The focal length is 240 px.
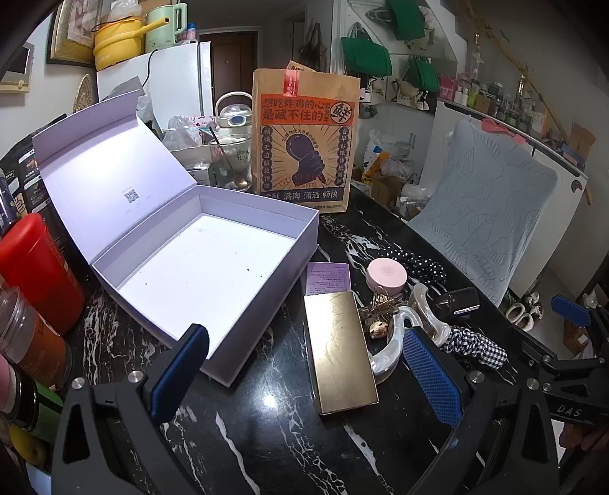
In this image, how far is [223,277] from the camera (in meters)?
0.277

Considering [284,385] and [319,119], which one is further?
[319,119]

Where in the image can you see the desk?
[266,439]

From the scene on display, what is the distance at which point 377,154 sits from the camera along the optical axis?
6.271ft

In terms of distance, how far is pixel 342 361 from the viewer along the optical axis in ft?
0.533

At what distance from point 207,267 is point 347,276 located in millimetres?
179

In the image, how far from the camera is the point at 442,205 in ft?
2.420

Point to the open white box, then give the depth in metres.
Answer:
[197, 267], 0.289 metres

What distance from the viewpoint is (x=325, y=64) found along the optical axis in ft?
5.306

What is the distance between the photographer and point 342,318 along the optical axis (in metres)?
0.185

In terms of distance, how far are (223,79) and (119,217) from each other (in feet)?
12.371

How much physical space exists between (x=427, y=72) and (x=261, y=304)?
8.511 feet

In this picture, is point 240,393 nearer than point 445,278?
Yes

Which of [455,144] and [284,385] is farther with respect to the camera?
[455,144]

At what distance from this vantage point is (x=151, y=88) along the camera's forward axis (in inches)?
24.93

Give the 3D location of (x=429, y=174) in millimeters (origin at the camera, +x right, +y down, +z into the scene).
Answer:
(933, -552, 1526)

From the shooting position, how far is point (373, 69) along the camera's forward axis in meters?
1.419

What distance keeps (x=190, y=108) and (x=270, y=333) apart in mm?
993

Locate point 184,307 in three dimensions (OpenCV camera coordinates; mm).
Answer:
(-138, 68, 238)
